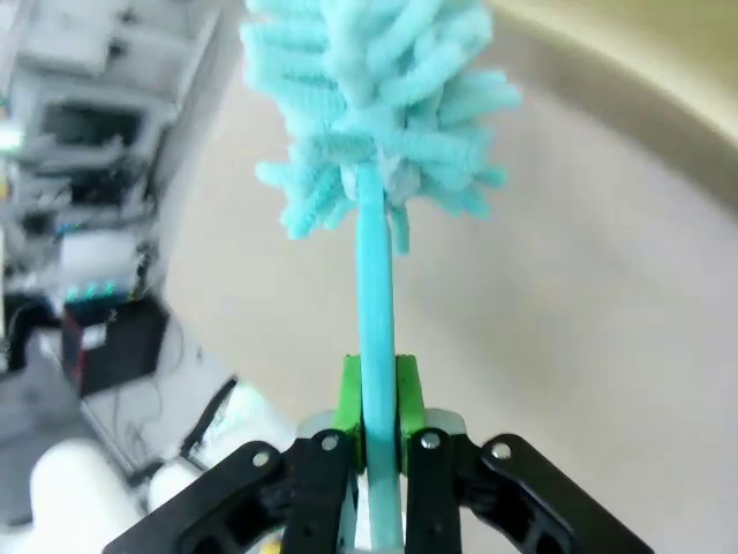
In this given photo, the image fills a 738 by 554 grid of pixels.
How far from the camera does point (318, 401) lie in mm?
423

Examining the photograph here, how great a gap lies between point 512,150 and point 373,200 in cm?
23.3

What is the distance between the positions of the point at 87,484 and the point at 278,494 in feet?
1.33

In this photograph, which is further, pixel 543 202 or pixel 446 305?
pixel 446 305

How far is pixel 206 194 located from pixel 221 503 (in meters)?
0.44

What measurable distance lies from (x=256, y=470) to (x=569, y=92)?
319 mm

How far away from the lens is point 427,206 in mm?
339

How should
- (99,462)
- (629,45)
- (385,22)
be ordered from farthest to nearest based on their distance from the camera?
(99,462) > (629,45) > (385,22)

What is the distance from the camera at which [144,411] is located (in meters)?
2.20

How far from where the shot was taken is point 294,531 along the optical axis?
7.4cm

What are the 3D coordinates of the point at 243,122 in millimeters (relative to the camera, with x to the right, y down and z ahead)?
(-136, -177, 415)

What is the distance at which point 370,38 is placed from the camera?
0.321ft

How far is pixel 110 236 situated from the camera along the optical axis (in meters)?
1.82

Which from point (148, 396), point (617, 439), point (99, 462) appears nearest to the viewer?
point (617, 439)

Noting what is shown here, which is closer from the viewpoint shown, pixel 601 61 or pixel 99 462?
pixel 601 61

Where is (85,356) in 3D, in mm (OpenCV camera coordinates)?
(-1289, 318, 1572)

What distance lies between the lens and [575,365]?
300 mm

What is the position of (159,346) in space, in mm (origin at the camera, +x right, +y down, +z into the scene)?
(-1098, 318, 1981)

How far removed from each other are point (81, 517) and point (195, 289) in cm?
30.9

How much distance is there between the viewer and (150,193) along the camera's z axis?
1.92 meters

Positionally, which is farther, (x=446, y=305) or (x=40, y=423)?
(x=40, y=423)

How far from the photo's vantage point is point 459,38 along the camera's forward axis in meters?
0.10

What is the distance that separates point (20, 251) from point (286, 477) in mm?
2061
